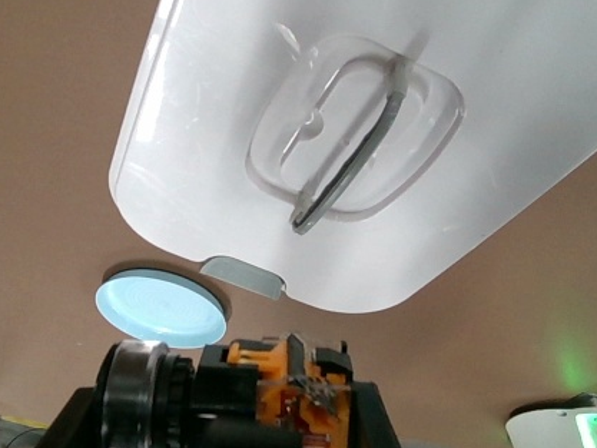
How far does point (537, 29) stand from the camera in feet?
0.819

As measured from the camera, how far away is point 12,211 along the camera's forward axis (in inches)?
25.91

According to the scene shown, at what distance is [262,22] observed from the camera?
0.263m

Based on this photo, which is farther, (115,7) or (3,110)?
(3,110)

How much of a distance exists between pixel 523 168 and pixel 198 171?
0.624 ft

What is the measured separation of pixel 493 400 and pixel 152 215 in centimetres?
68.9

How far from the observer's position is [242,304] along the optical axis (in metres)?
0.751

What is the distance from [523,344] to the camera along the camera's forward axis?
2.424ft

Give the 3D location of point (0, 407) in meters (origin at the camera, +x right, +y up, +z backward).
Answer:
(-0.684, -0.421, -1.235)

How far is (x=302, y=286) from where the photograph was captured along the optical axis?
1.392ft

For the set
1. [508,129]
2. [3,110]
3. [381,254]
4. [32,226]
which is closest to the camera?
[508,129]

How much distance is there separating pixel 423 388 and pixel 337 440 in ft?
2.540

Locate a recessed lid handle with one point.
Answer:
(351, 152)

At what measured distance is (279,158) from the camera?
33.3 centimetres

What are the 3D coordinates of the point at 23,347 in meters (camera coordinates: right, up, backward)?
(-0.491, -0.220, -0.962)

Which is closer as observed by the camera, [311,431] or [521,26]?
[311,431]

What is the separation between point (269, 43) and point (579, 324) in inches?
22.97

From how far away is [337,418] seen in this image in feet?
0.480
